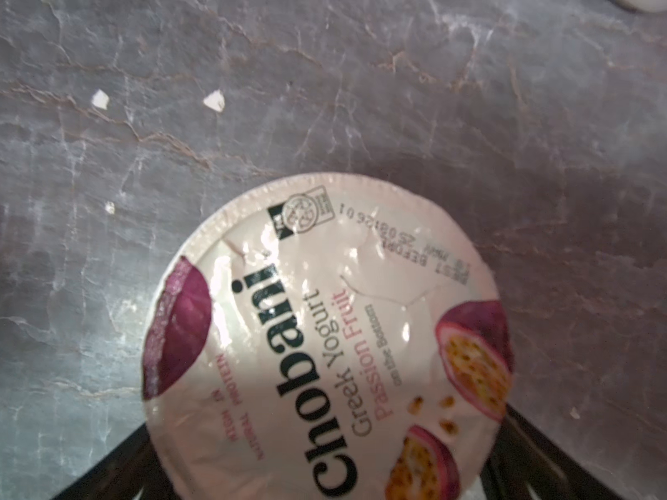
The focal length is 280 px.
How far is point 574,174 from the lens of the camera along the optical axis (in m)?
0.135

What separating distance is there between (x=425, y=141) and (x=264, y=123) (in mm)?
74

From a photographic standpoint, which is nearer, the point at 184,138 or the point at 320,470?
the point at 320,470

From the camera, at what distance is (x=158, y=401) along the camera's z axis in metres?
0.066

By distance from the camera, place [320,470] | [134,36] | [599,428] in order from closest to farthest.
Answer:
[320,470] < [134,36] < [599,428]

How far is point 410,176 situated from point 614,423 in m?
0.153

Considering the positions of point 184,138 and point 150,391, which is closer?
point 150,391

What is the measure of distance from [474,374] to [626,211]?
0.441ft

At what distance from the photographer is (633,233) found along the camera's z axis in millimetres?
138

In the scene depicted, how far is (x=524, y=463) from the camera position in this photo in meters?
0.068

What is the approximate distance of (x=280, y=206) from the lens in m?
0.069

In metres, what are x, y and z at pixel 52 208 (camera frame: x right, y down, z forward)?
(-0.122, -0.017, 0.120)

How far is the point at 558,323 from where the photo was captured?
13.8cm

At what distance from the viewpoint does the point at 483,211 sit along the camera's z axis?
0.133m

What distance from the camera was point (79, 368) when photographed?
12.4cm

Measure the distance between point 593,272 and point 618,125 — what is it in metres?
0.067

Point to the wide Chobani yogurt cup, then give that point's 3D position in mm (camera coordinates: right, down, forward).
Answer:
(325,324), at (-2, 17, 69)

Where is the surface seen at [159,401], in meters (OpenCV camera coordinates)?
(-0.041, 0.033, 0.066)
